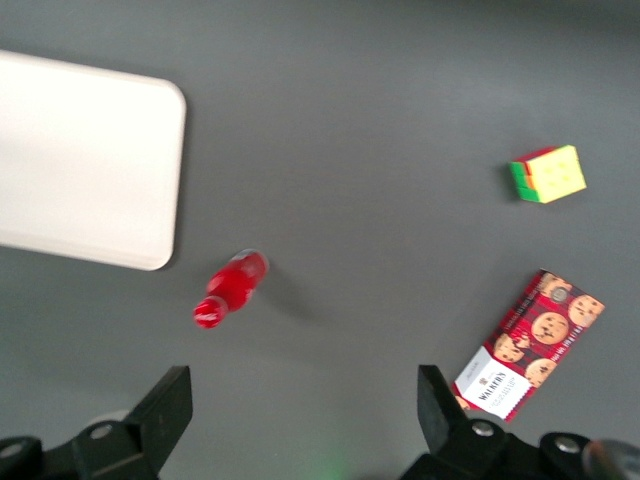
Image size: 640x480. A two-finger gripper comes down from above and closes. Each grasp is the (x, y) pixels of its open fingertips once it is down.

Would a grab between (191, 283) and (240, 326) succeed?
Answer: Yes

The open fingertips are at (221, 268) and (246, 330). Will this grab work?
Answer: No

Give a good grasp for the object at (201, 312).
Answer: [[206, 274], [232, 334]]

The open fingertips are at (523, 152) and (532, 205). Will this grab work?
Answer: Yes

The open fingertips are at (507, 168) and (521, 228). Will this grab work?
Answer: No

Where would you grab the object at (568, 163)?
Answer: [[535, 143], [549, 204]]

